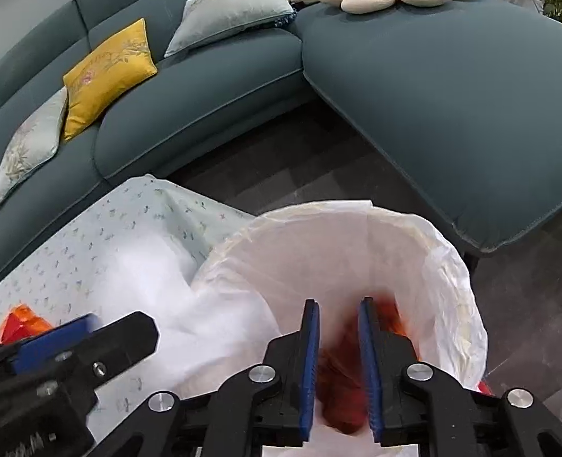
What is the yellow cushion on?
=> The yellow cushion is on the sofa.
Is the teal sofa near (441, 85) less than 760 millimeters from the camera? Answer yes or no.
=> Yes.
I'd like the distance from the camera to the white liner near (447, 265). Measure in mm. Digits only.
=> 236
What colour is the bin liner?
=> The bin liner is white.
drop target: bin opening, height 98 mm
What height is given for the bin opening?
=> The height given for the bin opening is 98 mm.
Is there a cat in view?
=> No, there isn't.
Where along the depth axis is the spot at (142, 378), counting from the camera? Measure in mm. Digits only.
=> 293
